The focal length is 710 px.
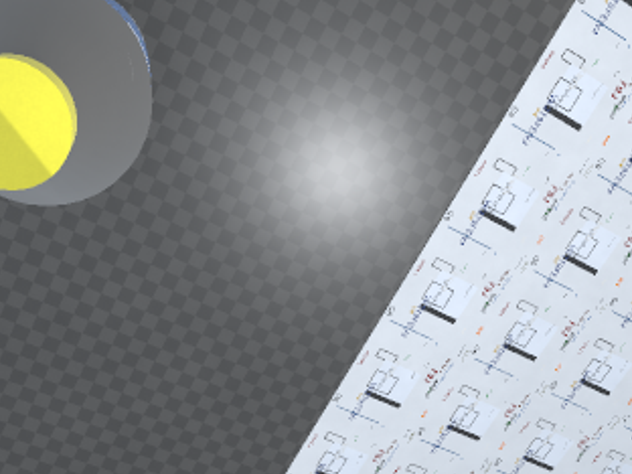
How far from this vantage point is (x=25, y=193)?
21.1cm

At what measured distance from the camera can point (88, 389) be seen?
39.1cm

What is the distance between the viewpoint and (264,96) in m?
0.366

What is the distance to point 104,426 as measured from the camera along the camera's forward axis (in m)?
0.400

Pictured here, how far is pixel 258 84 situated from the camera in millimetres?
364

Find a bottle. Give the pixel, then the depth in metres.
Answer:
[23, 102], 0.160 metres

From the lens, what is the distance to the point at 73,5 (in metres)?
0.202

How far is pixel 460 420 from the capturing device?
1.493 meters

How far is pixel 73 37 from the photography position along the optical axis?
0.633ft
